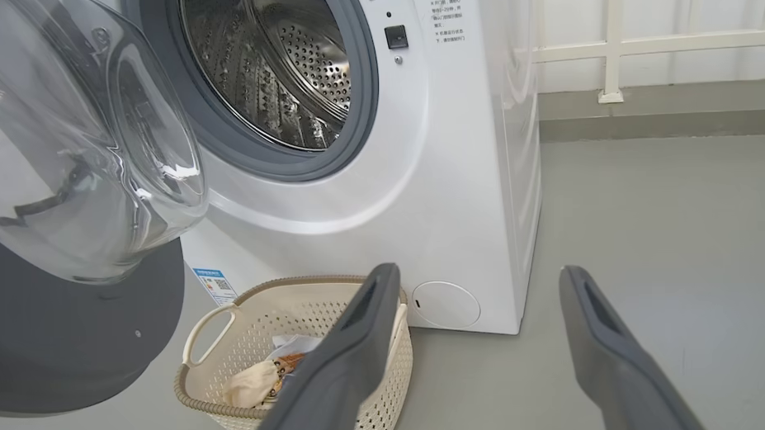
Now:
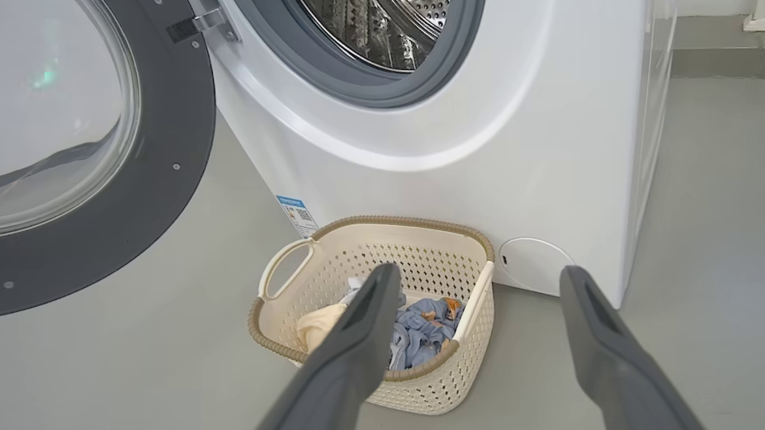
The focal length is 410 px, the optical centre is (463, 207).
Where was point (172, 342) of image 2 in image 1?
out of view
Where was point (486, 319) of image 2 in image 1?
[405, 357]
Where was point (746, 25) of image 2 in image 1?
[600, 99]
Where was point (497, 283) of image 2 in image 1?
[412, 325]
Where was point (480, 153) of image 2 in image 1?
[387, 213]
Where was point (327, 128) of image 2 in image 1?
[246, 201]
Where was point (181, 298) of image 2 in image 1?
hidden
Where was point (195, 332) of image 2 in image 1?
[105, 419]
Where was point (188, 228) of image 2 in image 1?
hidden
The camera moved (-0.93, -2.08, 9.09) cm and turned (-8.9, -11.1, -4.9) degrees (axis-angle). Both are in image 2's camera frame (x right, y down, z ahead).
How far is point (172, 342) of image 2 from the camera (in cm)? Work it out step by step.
Match in image 1: out of view, so can't triangulate
Estimated depth ≈ 63.8 cm
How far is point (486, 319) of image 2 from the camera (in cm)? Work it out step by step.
Match in image 1: (405, 357)
Lens distortion: small
Corrected for the turn = (405, 357) rotated by (8.9, 11.1, 4.9) degrees = (476, 285)
Shift in y = 285 - 319 = -34 px
Pixels from centre = 285 - 207 = 78 px
Depth = (focal length · move down - pixels from centre · move ahead) / shift = (410 · (-2.08) - 78 · 9.09) / (-34) = (-852.8 - 709.02) / (-34) = -1561.82 / (-34) = 45.9 cm
